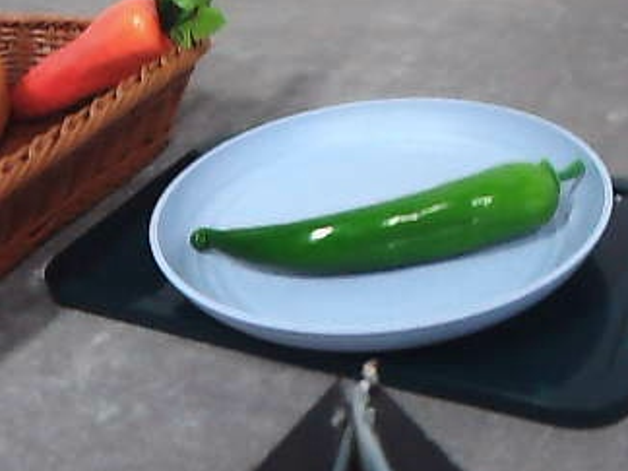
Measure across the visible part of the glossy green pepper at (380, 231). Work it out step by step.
True size ≈ 13.5 cm
Edge pixels: (247, 259), (560, 194)
Apparent size = sqrt((560 - 247)^2 + (259 - 194)^2) = 320 px
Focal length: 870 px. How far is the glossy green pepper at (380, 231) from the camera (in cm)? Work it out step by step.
Depth = focal length * true size / apparent size = 870 * 13.5 / 320 = 36.7 cm
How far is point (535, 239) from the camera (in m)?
0.375
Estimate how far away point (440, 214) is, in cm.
36.0
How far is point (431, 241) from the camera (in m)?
0.361
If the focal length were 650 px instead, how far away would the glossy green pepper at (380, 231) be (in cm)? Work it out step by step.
Depth = focal length * true size / apparent size = 650 * 13.5 / 320 = 27.4 cm
